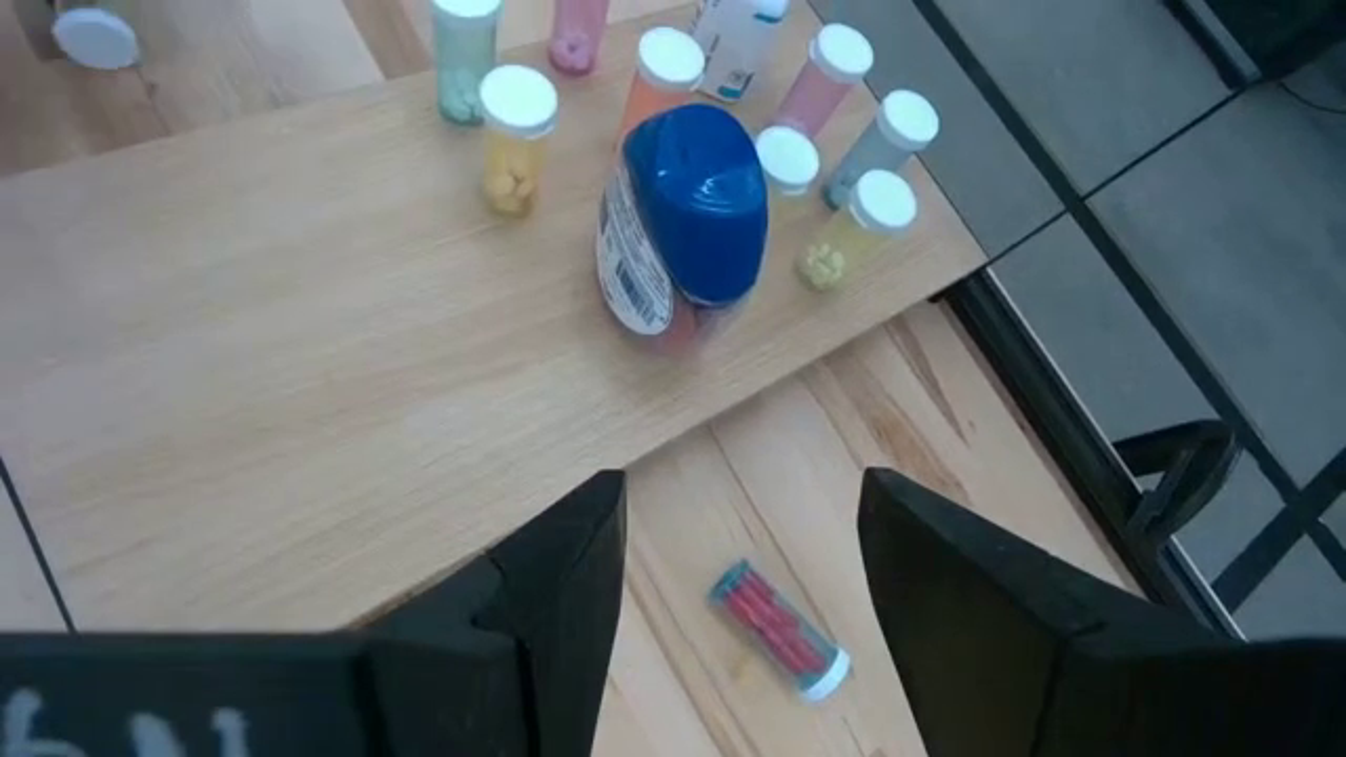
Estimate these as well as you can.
Input: If you walked around to the far side and faced the camera, would the slim vial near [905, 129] be on your right or left relative to the wider blue bottle near [684, 198]?
A. right B. left
Output: B. left
Input: If you stuck a marker halfway between the slim vial and the wider blue bottle near [684, 198], which side of the marker would the wider blue bottle near [684, 198] be on, left or right?
A. right B. left
Output: B. left
